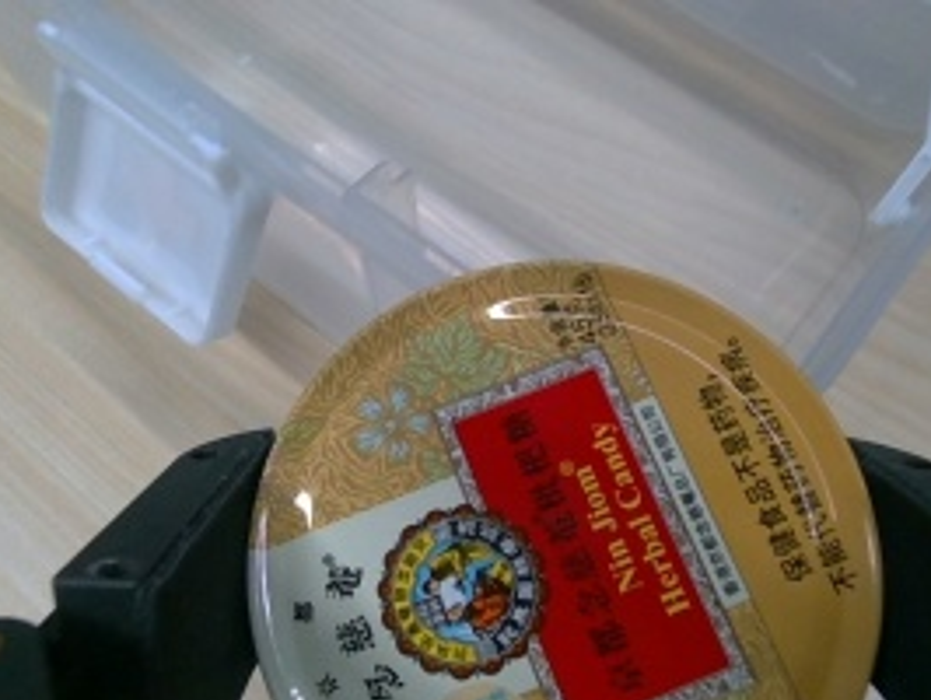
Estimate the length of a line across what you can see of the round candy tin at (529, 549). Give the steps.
Physical size ≈ 5.9 cm
Edge pixels: (257, 549), (873, 549)
Size in pixels = 873 − 257 = 616 px
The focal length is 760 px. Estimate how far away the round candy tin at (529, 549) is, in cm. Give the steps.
Distance = focal length × physical size ÷ size in pixels = 760 × 5.9 ÷ 616 = 7.3 cm
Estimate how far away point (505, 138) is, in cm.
29.5
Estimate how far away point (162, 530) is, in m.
0.069
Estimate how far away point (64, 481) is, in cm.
24.0
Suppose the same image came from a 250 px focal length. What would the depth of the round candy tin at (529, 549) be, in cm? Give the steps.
Distance = focal length × physical size ÷ size in pixels = 250 × 5.9 ÷ 616 = 2.4 cm
